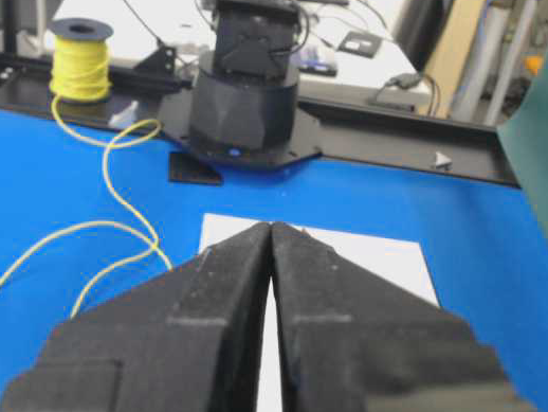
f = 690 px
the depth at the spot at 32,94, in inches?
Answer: 34.7
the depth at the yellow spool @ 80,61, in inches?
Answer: 33.6
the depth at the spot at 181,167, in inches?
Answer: 30.1
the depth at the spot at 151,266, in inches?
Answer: 23.9
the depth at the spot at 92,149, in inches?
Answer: 30.5
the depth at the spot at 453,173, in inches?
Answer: 34.7
